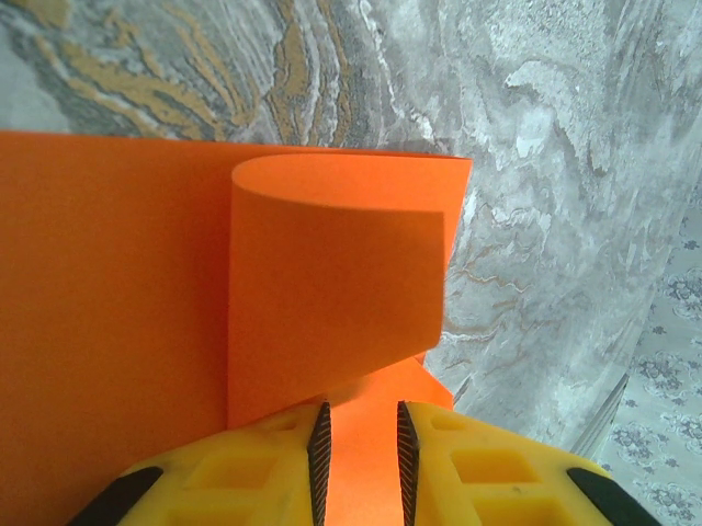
Pixel column 361, row 400 has a depth from the camera of 100 mm.
The straight-line distance between pixel column 467, row 127 and pixel column 408, row 135 is 23 mm.
Judging by eye, pixel column 408, row 135 is 88 mm from the camera.
Seen from the camera, pixel column 508, row 313 lies at a depth of 163 mm.
